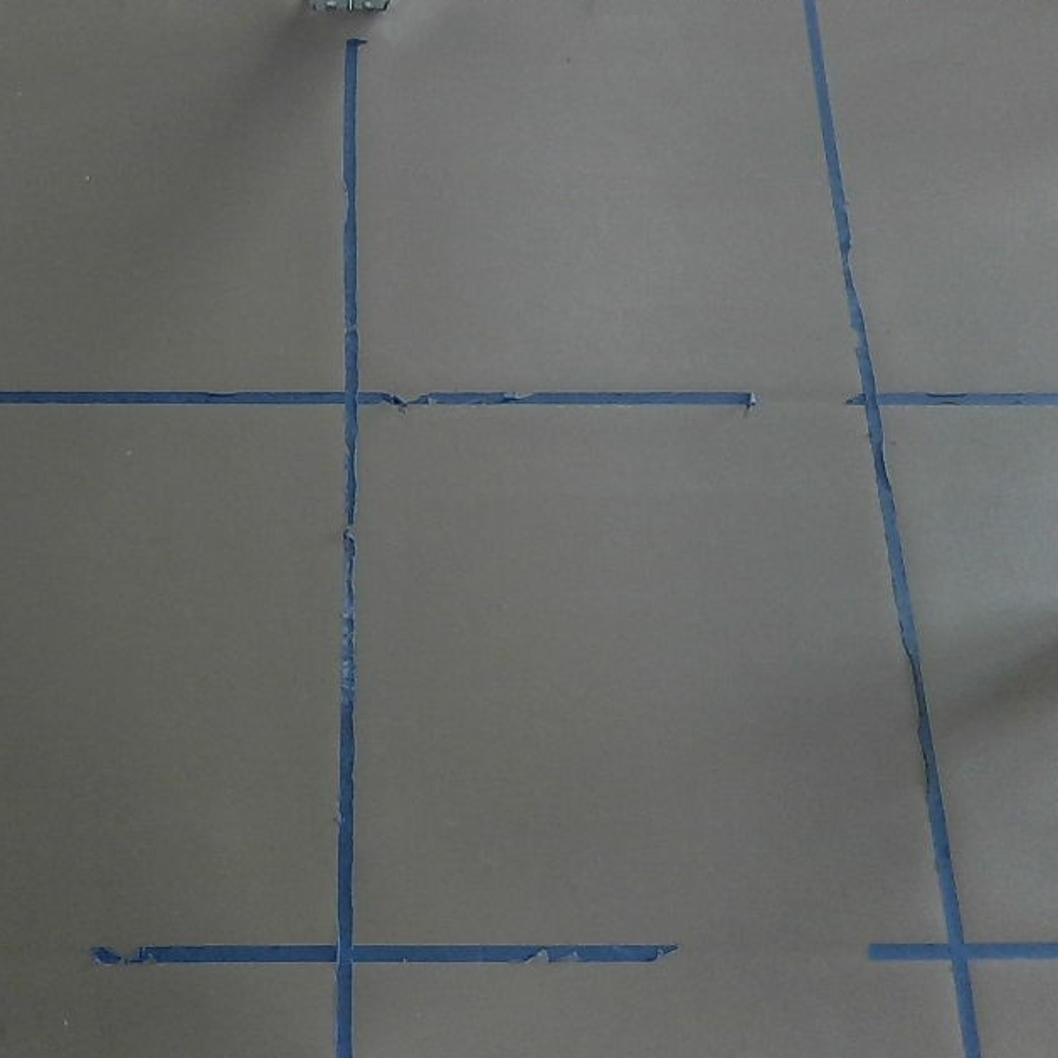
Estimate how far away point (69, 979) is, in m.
0.752
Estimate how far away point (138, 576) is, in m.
0.849
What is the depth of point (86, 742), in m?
0.803
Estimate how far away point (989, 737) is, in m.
0.811
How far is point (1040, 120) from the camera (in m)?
0.992
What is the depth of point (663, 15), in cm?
103.1
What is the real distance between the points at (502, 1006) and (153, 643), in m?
0.335
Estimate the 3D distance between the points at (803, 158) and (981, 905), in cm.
59.7
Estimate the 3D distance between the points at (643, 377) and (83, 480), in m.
0.431
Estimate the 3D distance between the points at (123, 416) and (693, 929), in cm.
54.3
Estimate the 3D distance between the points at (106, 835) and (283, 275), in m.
0.448
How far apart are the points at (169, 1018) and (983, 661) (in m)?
0.604
